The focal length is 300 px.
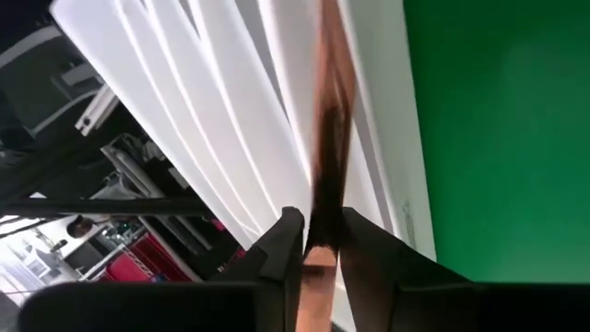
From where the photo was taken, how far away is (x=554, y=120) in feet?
0.349

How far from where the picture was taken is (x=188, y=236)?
0.849m

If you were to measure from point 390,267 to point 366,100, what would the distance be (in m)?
0.052

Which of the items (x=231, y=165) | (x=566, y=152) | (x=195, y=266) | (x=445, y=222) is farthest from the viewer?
(x=195, y=266)

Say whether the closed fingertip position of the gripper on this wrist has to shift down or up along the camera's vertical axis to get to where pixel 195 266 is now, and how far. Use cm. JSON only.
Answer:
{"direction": "down", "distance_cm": 26.1}

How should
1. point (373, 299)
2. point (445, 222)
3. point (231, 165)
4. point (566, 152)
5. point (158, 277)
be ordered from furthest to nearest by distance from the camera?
point (158, 277) > point (231, 165) > point (445, 222) > point (566, 152) > point (373, 299)

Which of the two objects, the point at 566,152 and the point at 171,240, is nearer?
the point at 566,152

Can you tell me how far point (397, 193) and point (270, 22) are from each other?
0.093m

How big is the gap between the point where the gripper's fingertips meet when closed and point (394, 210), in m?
0.036

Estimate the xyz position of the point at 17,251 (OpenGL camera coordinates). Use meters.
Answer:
(-2.513, -0.740, -2.651)

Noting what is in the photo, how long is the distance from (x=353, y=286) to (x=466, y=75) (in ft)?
0.299

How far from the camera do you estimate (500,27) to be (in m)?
0.098

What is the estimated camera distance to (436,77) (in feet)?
0.410

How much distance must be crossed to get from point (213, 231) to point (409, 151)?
2.751ft

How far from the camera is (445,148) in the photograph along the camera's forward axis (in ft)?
0.483

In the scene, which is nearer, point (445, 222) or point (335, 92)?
point (335, 92)

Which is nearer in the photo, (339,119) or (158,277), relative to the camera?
(339,119)

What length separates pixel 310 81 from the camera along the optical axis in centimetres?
14.8

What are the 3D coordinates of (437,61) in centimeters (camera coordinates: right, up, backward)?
(5.7, 4.4, -12.0)

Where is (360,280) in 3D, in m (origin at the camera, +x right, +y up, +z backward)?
(0.018, -0.032, -0.084)

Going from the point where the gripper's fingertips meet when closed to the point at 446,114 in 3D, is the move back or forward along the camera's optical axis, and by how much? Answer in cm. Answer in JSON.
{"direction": "forward", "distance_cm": 2.4}

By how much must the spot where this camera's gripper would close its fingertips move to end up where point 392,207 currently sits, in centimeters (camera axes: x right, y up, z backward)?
(3.0, 0.3, -1.6)

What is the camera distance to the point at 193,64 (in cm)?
23.0

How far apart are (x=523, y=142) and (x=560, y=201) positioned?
3.3 cm

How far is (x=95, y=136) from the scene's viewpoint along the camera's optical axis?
1.441 feet

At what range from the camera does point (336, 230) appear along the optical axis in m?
0.094

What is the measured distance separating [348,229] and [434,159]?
0.092 metres
